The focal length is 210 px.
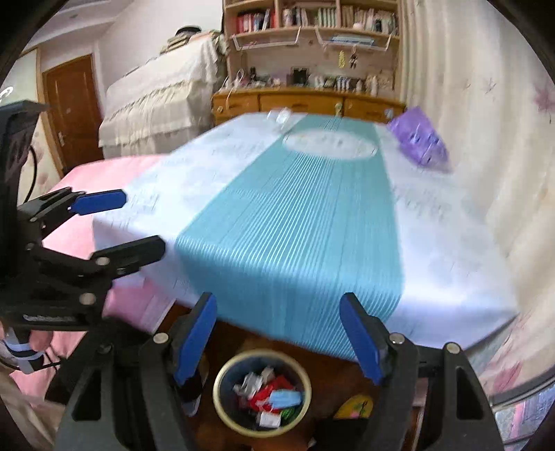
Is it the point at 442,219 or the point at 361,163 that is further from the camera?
the point at 361,163

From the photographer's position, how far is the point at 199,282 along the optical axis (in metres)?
0.24

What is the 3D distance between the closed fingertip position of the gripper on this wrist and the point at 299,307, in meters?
0.08

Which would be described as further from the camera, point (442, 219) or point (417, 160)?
point (417, 160)

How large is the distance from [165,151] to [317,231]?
5.252 ft

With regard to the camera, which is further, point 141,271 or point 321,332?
point 141,271

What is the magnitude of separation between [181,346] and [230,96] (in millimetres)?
1375

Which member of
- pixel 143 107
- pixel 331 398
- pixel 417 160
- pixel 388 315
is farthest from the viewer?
pixel 143 107

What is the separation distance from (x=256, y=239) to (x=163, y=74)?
175.2 centimetres

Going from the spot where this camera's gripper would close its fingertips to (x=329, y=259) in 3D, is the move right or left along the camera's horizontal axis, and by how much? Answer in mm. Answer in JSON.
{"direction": "right", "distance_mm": 44}

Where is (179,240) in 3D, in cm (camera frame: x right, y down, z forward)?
(-10.4, 0.2, 20.9)

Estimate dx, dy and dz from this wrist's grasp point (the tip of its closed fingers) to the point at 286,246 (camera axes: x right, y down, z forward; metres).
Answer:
(0.007, -0.030, 0.067)

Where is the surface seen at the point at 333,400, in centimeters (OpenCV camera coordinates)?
(19.0, 55.6, 56.1)

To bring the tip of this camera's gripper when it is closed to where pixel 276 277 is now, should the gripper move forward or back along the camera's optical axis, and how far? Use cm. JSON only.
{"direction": "forward", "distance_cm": 5.2}

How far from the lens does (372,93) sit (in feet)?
3.50

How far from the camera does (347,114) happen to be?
0.95m

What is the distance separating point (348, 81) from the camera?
44.50 inches

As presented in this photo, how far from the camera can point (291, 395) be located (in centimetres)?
46.6

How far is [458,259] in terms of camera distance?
0.556 feet

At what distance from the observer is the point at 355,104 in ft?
2.96

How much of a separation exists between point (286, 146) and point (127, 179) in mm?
678

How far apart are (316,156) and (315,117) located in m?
0.36

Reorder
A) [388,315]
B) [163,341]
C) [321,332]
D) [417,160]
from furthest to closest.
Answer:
[417,160] > [321,332] > [388,315] > [163,341]

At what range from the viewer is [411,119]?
334 millimetres

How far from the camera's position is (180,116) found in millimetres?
1142

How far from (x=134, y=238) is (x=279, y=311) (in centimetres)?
20.8

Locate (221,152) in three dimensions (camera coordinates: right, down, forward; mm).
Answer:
(-113, -171, 388)
